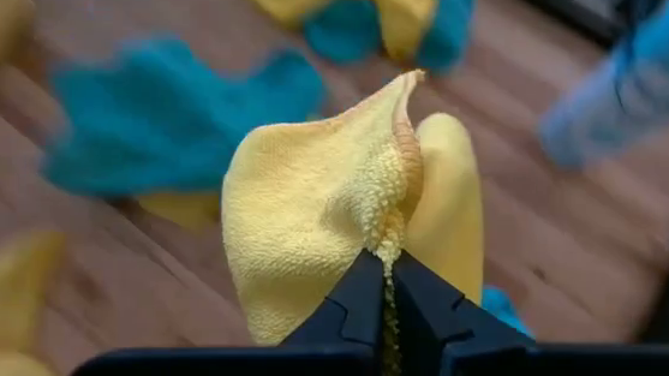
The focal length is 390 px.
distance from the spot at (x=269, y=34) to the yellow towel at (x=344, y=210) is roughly 334 millimetres
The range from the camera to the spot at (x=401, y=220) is 107 millimetres.
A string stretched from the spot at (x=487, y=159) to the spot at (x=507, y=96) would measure 69 millimetres.
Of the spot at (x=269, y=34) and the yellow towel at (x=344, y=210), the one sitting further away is the spot at (x=269, y=34).
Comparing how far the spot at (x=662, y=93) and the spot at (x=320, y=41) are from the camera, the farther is the spot at (x=320, y=41).
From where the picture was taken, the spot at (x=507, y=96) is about 374 millimetres away.
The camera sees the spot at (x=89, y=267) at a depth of 351 millimetres.
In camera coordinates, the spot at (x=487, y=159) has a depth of 360 millimetres.
